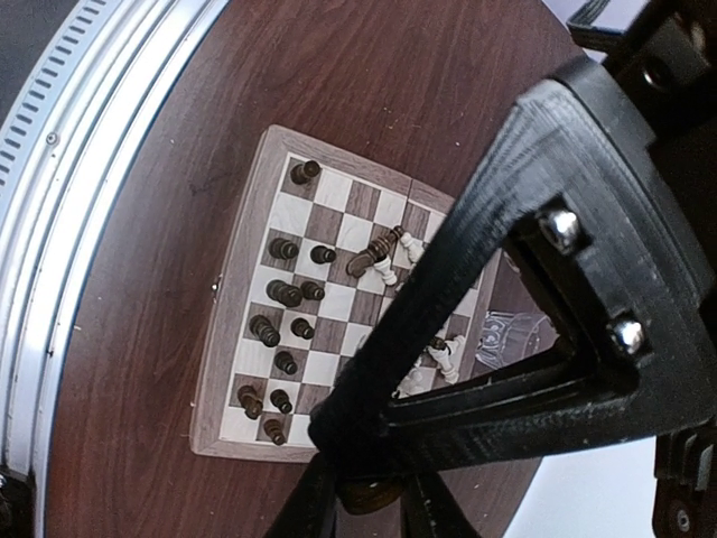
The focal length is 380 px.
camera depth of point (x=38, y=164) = 22 centimeters.
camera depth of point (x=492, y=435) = 6 centimeters.
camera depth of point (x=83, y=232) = 25 centimeters.
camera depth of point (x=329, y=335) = 33 centimeters.
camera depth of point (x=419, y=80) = 38 centimeters.
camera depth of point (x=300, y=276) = 31 centimeters.
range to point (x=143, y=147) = 27 centimeters.
